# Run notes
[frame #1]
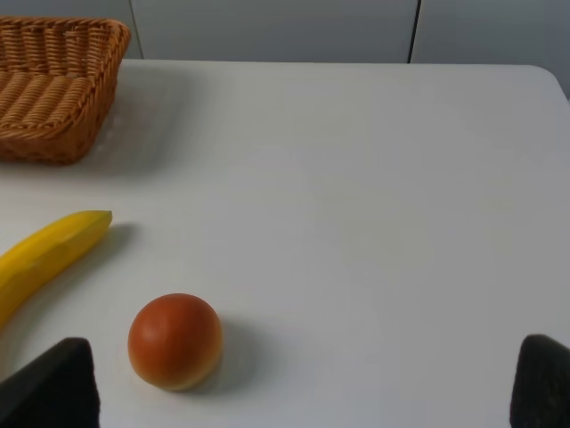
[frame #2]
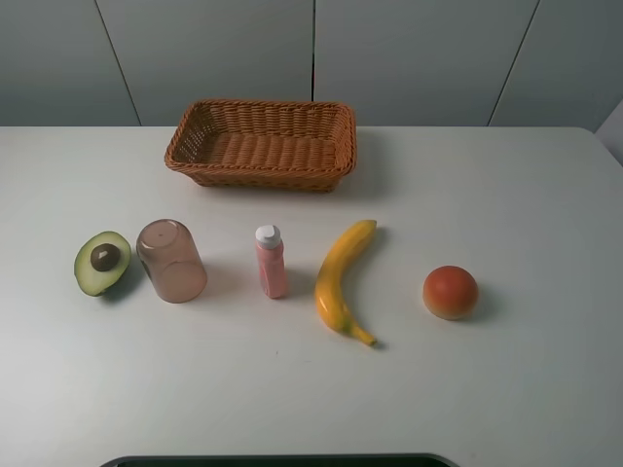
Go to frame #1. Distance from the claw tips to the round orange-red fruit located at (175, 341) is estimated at 24.5 cm.
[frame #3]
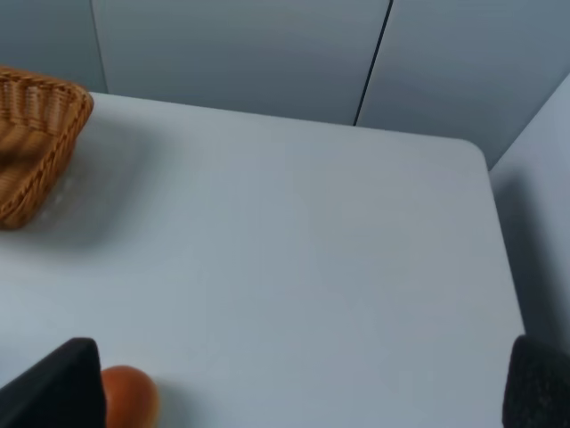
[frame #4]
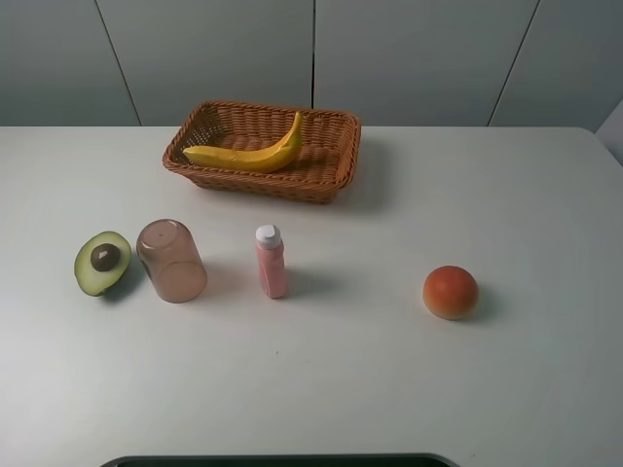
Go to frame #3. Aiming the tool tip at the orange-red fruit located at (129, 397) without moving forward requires 11.7 cm to the left and 22.1 cm down.
